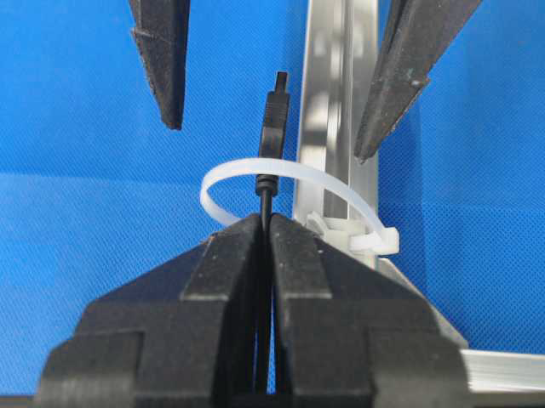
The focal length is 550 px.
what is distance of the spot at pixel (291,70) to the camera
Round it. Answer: 10 inches.
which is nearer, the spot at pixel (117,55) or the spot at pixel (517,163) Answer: The spot at pixel (517,163).
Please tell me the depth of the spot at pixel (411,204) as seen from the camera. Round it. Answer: 9 inches.
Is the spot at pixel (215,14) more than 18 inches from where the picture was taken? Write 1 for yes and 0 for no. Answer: 0
